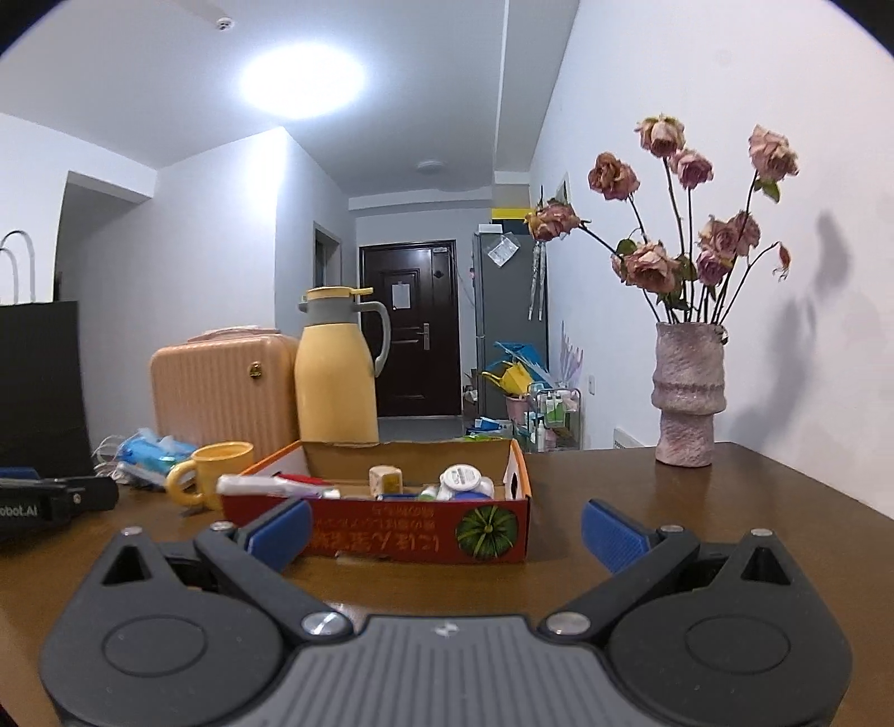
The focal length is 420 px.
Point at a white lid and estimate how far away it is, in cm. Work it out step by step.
Location: (461, 478)
Opposite edges: (440, 477), (480, 477)
Size in the image = 480 - 440 = 40 px
Real size ~ 4.4 cm
Depth = focal length * real size / size in the image = 420 * 4.4 / 40 = 46.2 cm
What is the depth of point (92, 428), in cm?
299.0
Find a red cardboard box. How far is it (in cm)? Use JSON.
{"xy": [485, 531], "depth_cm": 37.9}
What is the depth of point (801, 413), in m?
0.528
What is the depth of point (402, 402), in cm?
504.3
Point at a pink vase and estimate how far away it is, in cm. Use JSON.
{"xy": [687, 395], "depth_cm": 59.6}
